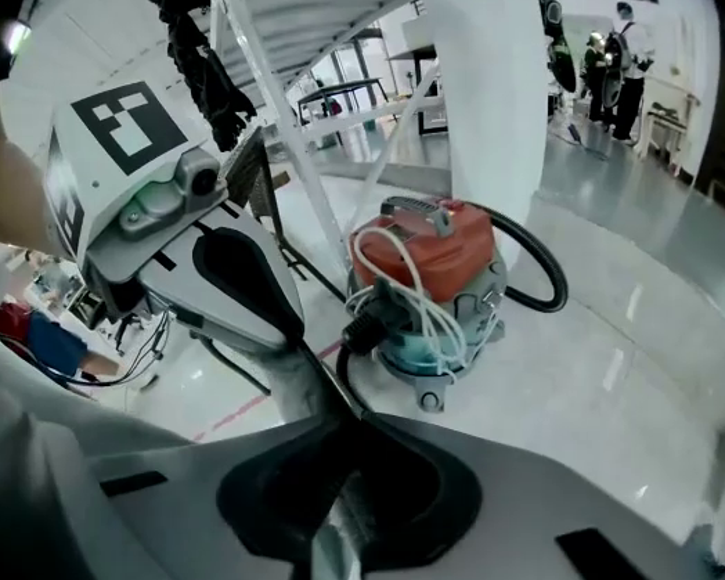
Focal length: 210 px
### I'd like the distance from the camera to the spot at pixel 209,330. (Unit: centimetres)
10.9 cm

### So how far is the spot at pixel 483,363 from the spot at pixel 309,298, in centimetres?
76.7 cm

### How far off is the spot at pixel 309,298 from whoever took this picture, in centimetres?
97.5 cm

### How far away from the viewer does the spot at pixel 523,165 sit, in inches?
19.2 in

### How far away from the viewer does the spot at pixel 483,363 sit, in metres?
0.548 m

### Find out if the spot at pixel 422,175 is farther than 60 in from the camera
nope

